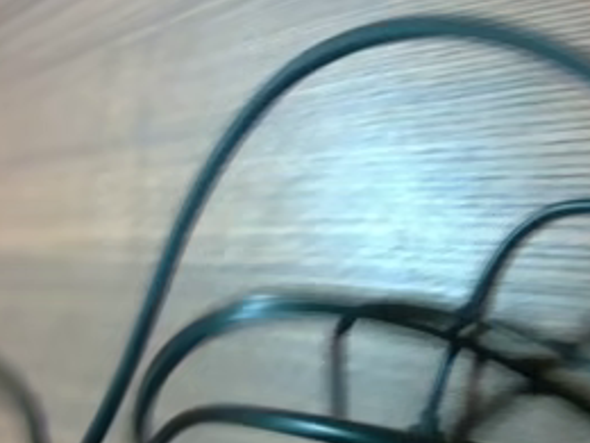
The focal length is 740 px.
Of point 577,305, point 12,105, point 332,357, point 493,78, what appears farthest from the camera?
point 12,105

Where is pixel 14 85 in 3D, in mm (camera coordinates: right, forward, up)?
(-156, 445, 76)

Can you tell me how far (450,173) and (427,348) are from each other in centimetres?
5.3

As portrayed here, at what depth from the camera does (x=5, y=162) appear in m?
0.440

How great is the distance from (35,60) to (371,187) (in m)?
0.263

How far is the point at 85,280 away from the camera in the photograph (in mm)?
359

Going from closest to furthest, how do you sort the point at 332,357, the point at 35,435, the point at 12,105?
the point at 332,357 < the point at 35,435 < the point at 12,105

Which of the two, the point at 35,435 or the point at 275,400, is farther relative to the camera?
the point at 35,435

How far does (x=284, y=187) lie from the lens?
27.0 cm

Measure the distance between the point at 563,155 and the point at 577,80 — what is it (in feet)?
0.067

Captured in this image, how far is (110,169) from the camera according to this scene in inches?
14.12

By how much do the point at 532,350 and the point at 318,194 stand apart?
97 millimetres

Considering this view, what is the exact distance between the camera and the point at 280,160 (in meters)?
0.274

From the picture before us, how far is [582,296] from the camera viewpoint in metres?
0.182

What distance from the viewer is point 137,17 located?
0.360 meters

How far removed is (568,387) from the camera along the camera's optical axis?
0.180 metres

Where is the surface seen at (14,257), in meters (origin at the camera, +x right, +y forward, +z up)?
(-0.149, 0.415, -0.021)

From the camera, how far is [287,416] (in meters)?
0.251

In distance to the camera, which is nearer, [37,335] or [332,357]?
[332,357]

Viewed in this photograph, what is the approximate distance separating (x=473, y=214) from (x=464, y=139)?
0.023m

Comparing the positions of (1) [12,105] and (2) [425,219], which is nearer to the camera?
(2) [425,219]

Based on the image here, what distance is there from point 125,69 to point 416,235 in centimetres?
19.4

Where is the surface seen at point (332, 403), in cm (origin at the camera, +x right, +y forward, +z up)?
(1.3, 23.7, -6.0)
